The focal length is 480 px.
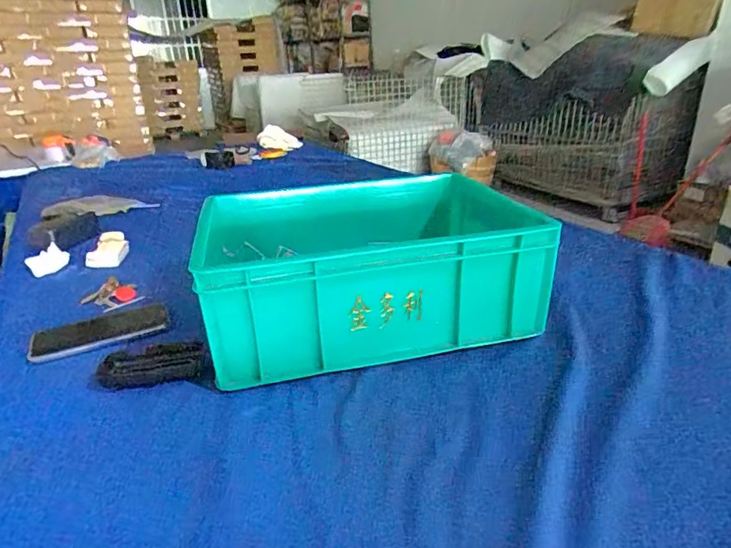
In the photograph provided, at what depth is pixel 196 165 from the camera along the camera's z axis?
1.740m

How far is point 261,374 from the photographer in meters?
0.517

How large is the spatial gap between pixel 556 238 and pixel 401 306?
186mm

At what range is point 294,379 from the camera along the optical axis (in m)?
0.532

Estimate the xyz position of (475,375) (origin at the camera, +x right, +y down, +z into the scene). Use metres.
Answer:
(0.125, 0.115, 0.548)

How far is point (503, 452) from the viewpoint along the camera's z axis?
1.684 ft

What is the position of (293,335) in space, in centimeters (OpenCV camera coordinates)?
(-7.8, 6.7, 51.9)

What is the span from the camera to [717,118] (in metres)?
2.132

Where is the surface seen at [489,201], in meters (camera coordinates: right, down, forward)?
(0.176, -0.102, 0.684)

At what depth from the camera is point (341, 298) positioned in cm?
51.1

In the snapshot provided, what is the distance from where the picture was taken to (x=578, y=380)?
1.733 feet

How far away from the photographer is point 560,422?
0.508 meters

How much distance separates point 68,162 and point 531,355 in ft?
6.403

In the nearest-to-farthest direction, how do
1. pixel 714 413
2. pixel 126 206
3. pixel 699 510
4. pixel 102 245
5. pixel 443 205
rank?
pixel 699 510, pixel 714 413, pixel 443 205, pixel 102 245, pixel 126 206

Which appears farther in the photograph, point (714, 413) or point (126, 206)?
point (126, 206)

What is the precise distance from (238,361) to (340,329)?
0.372 feet

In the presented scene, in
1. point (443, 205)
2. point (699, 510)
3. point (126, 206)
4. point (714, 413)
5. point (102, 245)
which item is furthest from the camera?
point (126, 206)

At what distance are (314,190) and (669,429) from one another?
1.845ft

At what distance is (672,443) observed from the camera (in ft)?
1.561

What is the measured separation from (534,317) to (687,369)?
0.565ft

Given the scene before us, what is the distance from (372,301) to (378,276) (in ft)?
0.100

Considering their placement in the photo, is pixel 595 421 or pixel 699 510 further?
pixel 595 421

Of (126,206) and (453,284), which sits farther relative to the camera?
(126,206)
